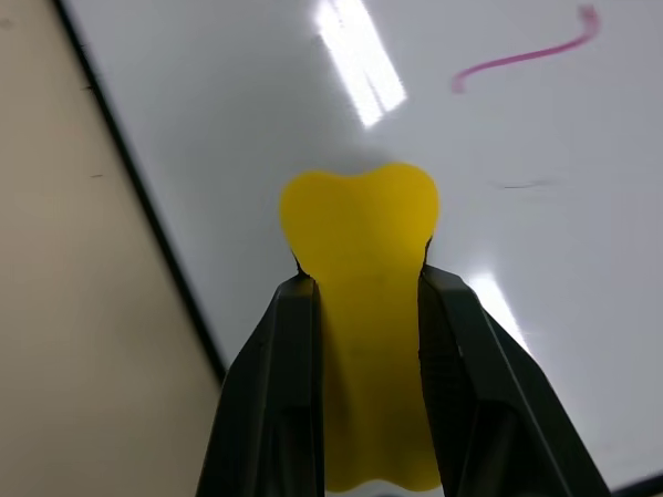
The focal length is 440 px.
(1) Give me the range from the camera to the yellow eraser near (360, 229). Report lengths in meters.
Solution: The yellow eraser near (360, 229) sits 0.090 meters from the camera.
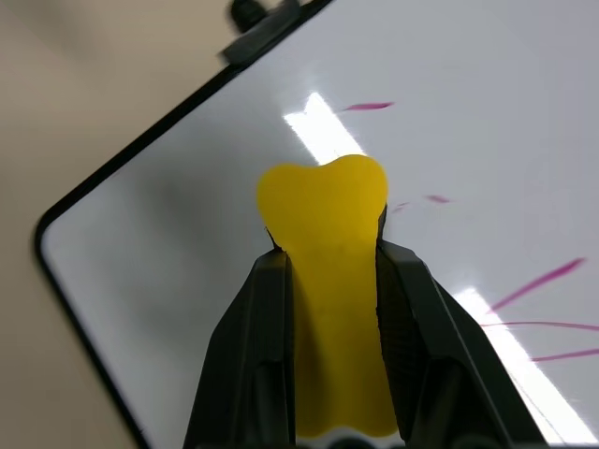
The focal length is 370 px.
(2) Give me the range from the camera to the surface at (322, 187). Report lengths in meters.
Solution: The surface at (322, 187) sits 0.096 meters from the camera.
